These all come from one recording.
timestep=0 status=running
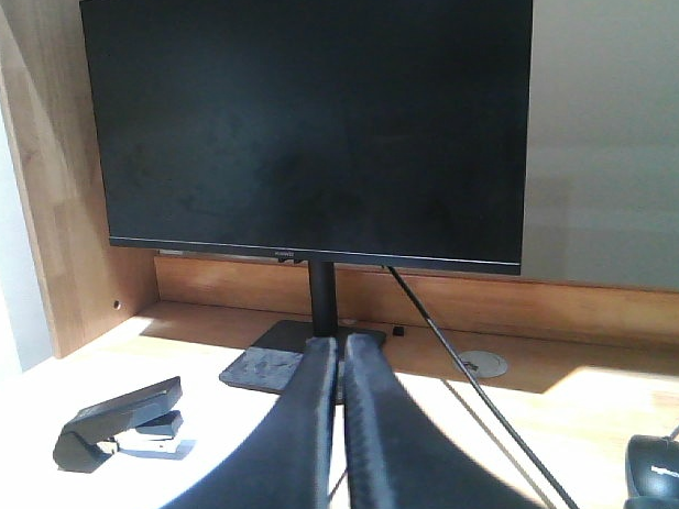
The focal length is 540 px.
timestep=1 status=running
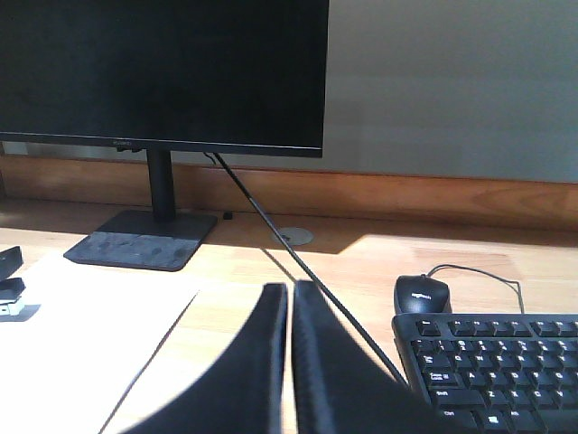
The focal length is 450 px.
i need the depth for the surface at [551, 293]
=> 55.7 cm
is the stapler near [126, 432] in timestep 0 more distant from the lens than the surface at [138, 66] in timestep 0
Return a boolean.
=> false
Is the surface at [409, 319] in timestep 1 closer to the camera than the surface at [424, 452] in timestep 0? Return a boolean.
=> false
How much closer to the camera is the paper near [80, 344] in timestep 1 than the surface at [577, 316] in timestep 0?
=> 26.8 cm
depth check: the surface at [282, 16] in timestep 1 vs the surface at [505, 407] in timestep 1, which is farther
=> the surface at [282, 16] in timestep 1
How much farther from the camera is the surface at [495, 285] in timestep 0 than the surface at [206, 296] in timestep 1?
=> 20.6 cm
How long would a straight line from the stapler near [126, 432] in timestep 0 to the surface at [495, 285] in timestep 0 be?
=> 49.4 cm
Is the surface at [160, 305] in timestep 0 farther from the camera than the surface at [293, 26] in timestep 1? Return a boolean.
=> true
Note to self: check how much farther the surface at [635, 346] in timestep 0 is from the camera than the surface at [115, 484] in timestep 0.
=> 19.0 cm
